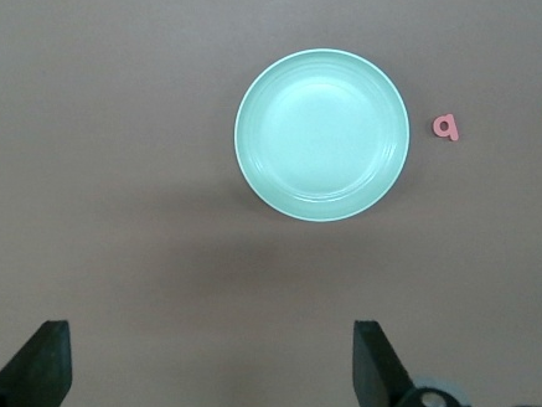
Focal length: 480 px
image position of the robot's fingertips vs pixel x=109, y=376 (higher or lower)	higher
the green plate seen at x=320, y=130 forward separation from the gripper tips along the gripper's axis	40.3 centimetres
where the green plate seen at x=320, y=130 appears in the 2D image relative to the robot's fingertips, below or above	above
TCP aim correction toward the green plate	right by 10.0 centimetres and up by 4.9 centimetres
